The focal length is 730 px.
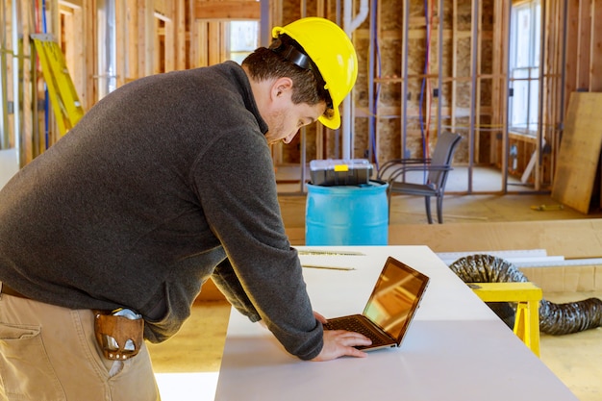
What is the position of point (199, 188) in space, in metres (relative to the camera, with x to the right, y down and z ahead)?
(-0.19, -0.02, 1.36)

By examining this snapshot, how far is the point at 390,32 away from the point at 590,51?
3.34 meters

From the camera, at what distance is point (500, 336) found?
1.79 meters

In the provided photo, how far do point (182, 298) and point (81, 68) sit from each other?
7.09 m

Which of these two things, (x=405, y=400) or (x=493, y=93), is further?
(x=493, y=93)

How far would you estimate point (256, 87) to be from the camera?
152 cm

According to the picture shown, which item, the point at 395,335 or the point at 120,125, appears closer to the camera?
the point at 120,125

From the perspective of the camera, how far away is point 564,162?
25.9ft

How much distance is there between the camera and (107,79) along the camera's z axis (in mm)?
8289

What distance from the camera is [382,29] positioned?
1036 centimetres

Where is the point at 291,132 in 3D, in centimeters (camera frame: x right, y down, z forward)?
(-2, -15, 163)

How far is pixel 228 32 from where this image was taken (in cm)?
1177

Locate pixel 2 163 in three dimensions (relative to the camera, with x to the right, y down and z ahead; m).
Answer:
(-2.34, -0.29, 5.72)

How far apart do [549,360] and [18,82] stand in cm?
467

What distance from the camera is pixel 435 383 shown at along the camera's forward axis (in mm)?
1521

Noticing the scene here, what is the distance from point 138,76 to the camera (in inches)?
365

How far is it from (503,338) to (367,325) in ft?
1.09

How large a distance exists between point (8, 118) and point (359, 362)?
4.98 meters

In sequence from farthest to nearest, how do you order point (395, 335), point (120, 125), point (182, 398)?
point (182, 398) → point (395, 335) → point (120, 125)

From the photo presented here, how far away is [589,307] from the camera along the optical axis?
381cm

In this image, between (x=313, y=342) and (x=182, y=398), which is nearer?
(x=313, y=342)

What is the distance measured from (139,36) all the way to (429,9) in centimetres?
408

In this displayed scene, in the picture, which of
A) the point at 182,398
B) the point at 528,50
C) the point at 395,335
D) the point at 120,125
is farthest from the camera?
the point at 528,50
